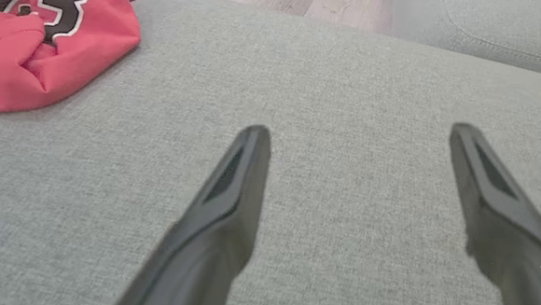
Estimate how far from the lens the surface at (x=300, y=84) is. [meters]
0.334
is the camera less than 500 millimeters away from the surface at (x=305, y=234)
yes
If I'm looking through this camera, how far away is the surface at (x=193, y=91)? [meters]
0.316
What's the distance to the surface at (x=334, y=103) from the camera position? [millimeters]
317
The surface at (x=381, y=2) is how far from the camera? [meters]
1.498
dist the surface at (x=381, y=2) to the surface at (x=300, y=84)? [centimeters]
130.4
